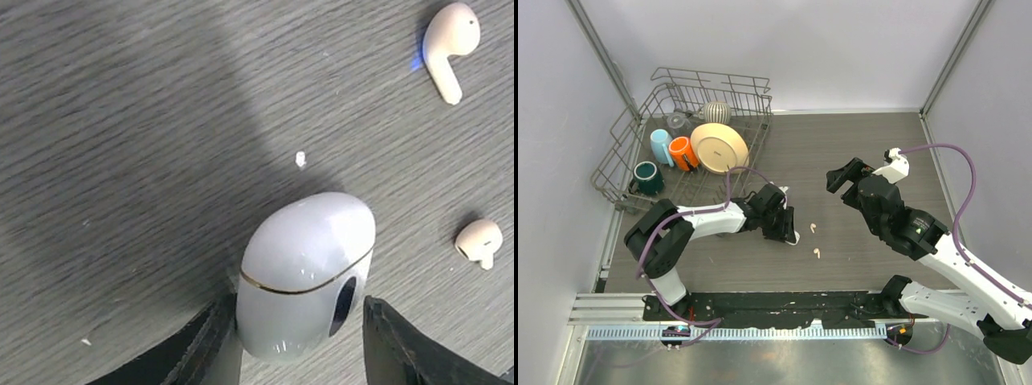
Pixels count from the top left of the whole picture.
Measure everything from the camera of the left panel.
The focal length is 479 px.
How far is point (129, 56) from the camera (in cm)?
10.6
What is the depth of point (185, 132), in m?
0.12
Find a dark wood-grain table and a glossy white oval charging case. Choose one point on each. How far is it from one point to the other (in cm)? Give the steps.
Dark wood-grain table: at (94, 110), depth: about 10.7 cm
Glossy white oval charging case: at (303, 274), depth: about 12.1 cm
Difference across the image: about 6.0 cm
Depth difference = 12.1 - 10.7 = 1.4 cm
Straight-line distance = sqrt(difference across the image^2 + depth difference^2) = sqrt(6.0^2 + 1.4^2) = 6.2 cm
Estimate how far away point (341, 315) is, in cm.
13.6
